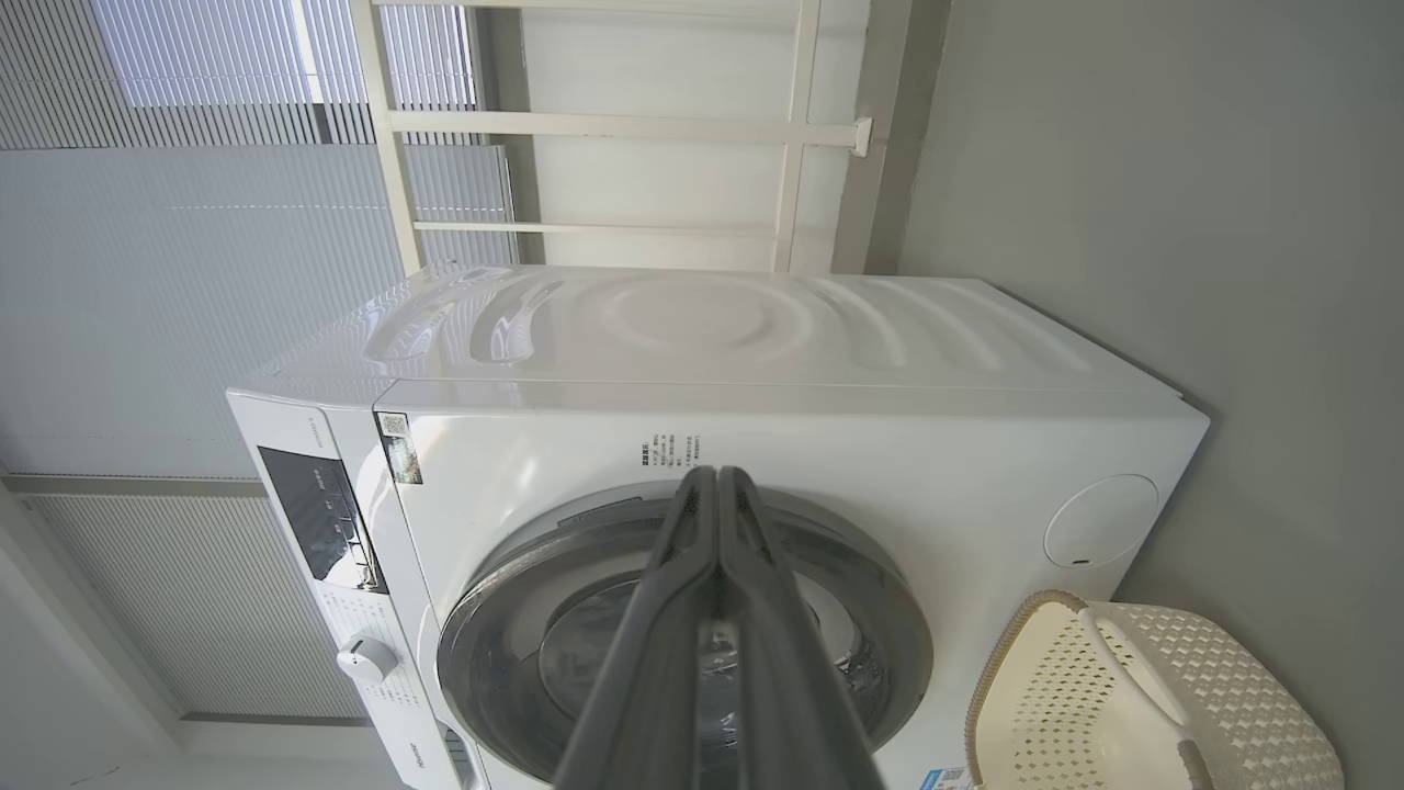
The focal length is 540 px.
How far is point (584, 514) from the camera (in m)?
0.418
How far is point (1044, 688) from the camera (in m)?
0.528
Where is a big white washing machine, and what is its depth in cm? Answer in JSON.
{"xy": [479, 429], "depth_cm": 39.6}
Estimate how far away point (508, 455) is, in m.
0.408
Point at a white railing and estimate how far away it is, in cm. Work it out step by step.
Pixel: (792, 133)
Edge pixels: (376, 137), (869, 132)
Apparent size = sqrt((869 - 376)^2 + (137 - 132)^2) = 493 px
Real size: about 88.9 cm
Distance from the camera = focal length * real size / apparent size = 540 * 88.9 / 493 = 97.4 cm
